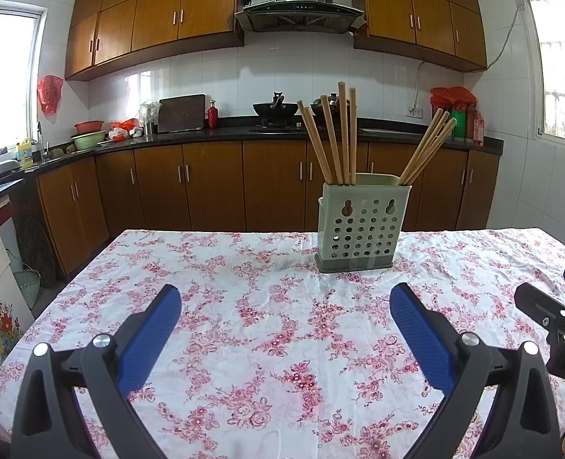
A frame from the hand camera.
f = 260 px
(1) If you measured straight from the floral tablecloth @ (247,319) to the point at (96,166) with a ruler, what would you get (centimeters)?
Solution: roughly 181.7 cm
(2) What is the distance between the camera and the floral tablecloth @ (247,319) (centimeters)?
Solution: roughly 29.3 cm
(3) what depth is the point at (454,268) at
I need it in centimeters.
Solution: roughly 37.6 cm
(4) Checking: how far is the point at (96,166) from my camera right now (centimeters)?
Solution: roughly 143.3 cm
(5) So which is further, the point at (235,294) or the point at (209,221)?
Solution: the point at (209,221)
